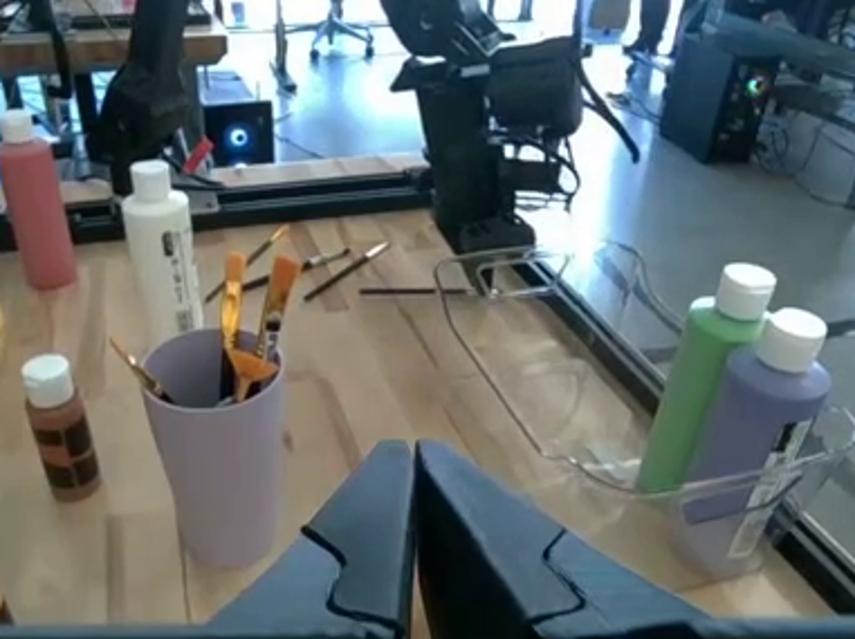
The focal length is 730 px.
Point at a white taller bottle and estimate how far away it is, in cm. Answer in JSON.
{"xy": [153, 209], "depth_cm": 52.7}
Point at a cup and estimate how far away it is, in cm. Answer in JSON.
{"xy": [218, 440], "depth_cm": 37.8}
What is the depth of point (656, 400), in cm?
55.6
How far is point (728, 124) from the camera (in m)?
3.13
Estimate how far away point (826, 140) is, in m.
3.12
